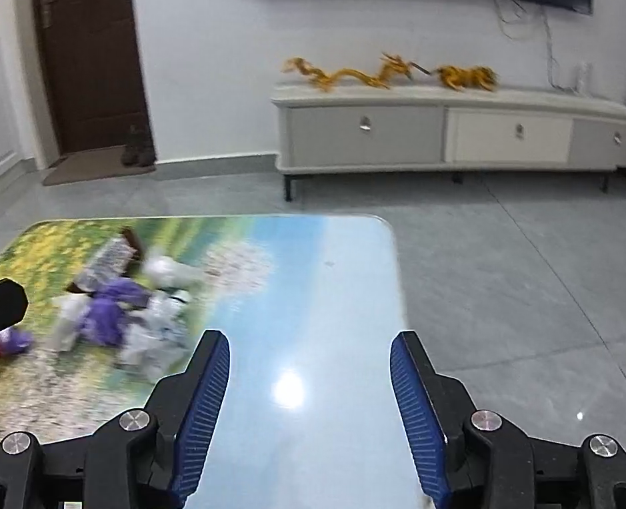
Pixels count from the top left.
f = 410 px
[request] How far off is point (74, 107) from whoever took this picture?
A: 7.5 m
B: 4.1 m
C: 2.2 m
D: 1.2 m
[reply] C
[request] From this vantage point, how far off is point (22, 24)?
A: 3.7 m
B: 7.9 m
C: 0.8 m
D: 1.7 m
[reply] D
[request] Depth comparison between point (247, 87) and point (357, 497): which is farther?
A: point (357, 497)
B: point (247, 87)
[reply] B
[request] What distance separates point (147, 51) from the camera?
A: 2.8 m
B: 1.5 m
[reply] B
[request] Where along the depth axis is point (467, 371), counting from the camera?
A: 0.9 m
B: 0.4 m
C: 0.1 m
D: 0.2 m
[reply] A
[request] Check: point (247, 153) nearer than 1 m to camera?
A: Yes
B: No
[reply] B
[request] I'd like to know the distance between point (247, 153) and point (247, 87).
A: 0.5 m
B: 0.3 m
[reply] B
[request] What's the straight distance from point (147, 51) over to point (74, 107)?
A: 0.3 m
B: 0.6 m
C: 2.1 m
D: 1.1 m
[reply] D
